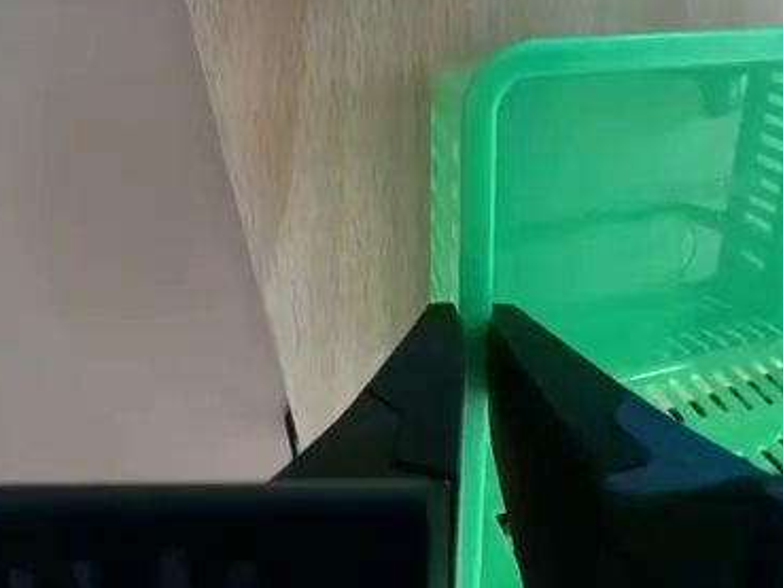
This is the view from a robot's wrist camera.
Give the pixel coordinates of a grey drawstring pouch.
No grey drawstring pouch visible
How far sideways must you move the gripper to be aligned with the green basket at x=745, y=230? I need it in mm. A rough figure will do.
83 right
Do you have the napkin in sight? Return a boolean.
False
